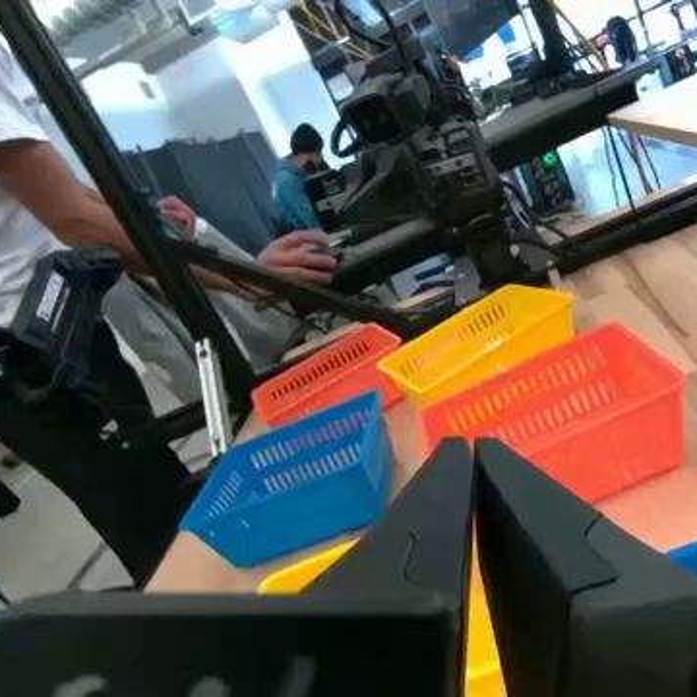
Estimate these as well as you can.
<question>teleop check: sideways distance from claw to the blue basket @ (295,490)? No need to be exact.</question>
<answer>94 mm left</answer>
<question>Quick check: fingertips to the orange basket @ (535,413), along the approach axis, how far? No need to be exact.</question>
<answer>307 mm</answer>
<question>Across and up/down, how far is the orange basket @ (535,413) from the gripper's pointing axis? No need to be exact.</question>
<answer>73 mm right; 141 mm down</answer>
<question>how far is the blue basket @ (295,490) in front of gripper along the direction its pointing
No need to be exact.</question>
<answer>277 mm</answer>
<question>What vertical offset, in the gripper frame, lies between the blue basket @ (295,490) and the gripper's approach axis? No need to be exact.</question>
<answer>186 mm down</answer>
